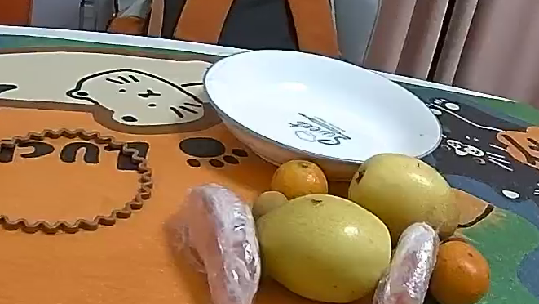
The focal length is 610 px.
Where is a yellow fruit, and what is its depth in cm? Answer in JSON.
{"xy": [325, 248], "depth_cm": 34.1}
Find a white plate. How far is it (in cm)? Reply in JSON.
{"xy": [289, 104], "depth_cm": 56.8}
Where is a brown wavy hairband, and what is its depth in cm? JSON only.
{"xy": [130, 207], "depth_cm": 40.6}
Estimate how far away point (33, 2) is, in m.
1.163
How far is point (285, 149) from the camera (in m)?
0.437
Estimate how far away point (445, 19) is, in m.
1.796
